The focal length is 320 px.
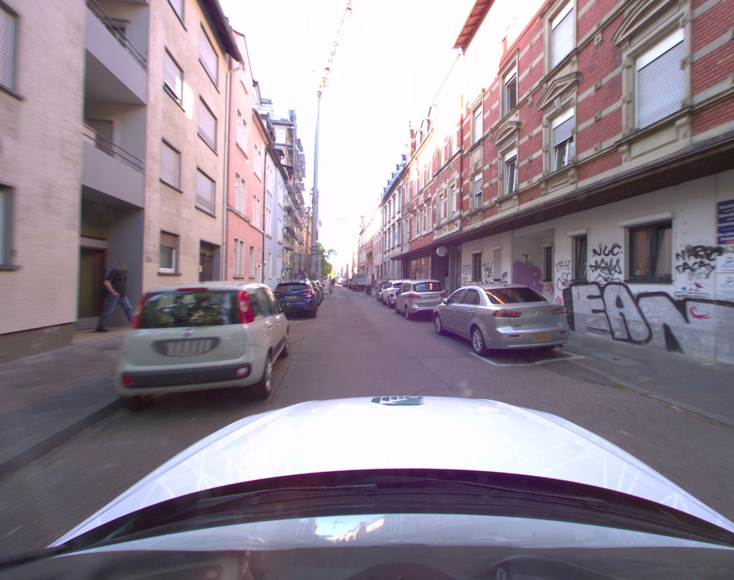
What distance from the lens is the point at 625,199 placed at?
7.04 meters

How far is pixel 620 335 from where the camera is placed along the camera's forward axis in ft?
23.9

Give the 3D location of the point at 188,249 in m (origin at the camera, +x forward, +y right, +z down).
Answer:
(11.93, -6.37, -1.46)

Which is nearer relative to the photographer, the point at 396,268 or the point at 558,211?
the point at 558,211

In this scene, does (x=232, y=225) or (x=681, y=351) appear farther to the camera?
(x=232, y=225)

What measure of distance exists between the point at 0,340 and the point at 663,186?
12293 mm

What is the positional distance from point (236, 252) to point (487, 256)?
42.4 feet

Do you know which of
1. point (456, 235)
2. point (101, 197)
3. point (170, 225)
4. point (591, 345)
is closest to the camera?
point (591, 345)

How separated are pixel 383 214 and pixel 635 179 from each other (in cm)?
4066

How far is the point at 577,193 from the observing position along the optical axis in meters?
7.00

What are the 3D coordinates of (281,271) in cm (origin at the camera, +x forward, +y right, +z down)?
(3158, -821, -181)

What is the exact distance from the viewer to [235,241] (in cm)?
1733

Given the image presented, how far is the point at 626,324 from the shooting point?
23.2ft

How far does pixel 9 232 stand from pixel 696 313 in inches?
479

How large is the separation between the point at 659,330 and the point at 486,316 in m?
3.90

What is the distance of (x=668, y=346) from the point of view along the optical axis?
20.2ft

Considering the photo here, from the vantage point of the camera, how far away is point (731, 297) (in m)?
5.07

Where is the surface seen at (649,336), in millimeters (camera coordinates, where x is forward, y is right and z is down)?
(6549, 6243, 1011)

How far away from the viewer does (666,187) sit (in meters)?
6.09

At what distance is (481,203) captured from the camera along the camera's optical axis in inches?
572

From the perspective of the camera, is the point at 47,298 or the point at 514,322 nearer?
the point at 514,322

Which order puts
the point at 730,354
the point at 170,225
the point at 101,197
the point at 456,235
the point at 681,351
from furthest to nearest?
1. the point at 456,235
2. the point at 170,225
3. the point at 101,197
4. the point at 681,351
5. the point at 730,354

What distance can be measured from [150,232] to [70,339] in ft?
12.1
